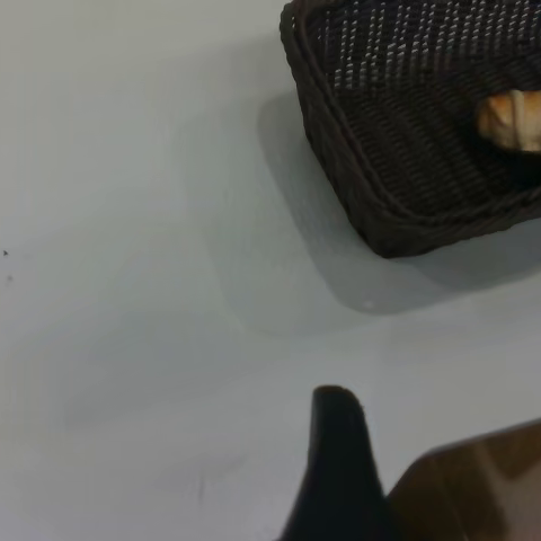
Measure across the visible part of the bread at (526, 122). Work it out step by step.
True size ≈ 4.2 cm
Opposite edges: (526, 90), (526, 152)
Size in the image = 152 - 90 = 62 px
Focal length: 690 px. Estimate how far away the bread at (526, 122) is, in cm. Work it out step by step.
Depth = focal length * true size / size in the image = 690 * 4.2 / 62 = 46.7 cm
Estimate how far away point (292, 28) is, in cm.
44.9
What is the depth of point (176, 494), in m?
0.408
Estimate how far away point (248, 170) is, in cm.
51.3
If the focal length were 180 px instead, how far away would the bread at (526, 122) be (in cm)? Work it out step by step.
Depth = focal length * true size / size in the image = 180 * 4.2 / 62 = 12.2 cm
